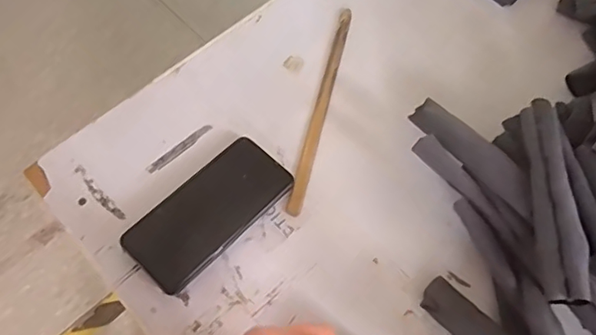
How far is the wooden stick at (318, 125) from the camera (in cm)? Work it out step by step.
Opposite edges: (345, 9), (292, 215)
Real size across the line of sight ≈ 23.5 cm
Size in the image = √((345 - 292)² + (215 - 9)²) = 213 px
Focal length ≈ 530 px
Depth = focal length × real size / size in the image = 530 × 23.5 / 213 = 58.5 cm
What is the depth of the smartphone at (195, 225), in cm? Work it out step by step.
Opposite edges: (144, 269), (269, 154)
Real size across the line of sight ≈ 16.6 cm
Size in the image = √((269 - 144)² + (269 - 154)²) = 170 px
Depth = focal length × real size / size in the image = 530 × 16.6 / 170 = 51.8 cm
